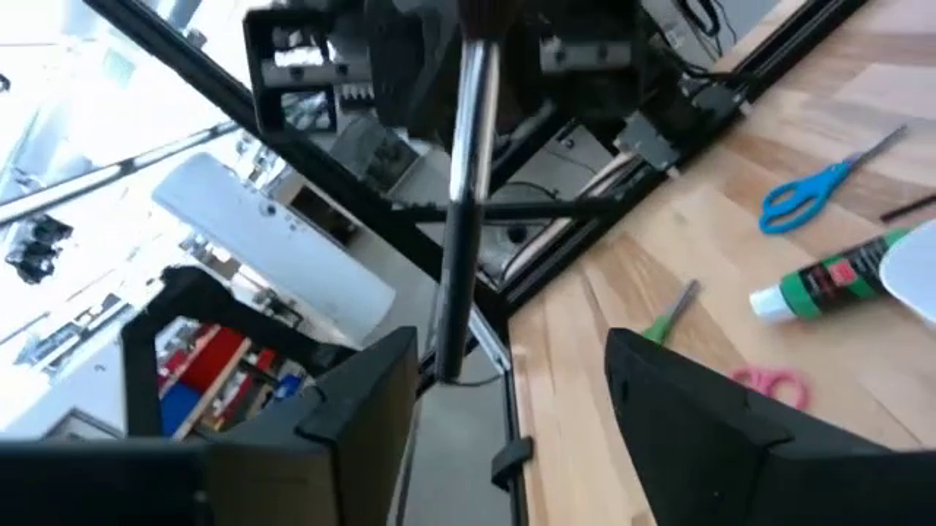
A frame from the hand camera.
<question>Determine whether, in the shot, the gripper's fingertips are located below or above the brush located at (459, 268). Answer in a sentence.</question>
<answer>In the shot, the gripper's fingertips are below the brush located at (459, 268).</answer>
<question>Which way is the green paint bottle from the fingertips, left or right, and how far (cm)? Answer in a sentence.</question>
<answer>To line the gripper up with the green paint bottle, it needs to move 23.0 cm to the right.</answer>
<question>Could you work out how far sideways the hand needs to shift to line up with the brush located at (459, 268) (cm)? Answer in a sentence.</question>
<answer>The horizontal offset in the image from the tool tip to the brush located at (459, 268) is 1.3 cm to the left.</answer>
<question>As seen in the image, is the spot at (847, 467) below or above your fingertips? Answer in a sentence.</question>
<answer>In the image, the spot at (847, 467) is below the fingertips.</answer>
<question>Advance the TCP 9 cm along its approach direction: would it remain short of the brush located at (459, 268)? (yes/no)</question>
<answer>No</answer>
